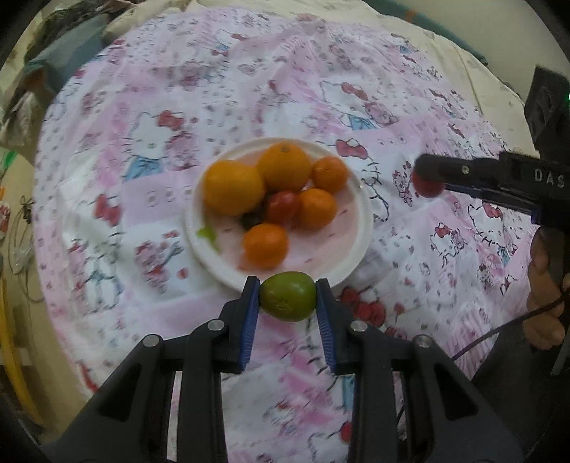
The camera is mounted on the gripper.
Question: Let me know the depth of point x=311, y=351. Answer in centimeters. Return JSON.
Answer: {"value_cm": 19}

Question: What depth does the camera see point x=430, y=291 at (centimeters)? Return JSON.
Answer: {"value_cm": 22}

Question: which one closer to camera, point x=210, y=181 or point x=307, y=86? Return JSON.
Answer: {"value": "point x=210, y=181"}

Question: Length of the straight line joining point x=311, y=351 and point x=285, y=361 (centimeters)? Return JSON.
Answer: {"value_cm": 3}

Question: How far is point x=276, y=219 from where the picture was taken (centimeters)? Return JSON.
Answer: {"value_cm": 21}

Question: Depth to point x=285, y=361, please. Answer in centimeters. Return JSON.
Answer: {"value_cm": 19}

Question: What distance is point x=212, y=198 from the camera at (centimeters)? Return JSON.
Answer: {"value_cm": 20}

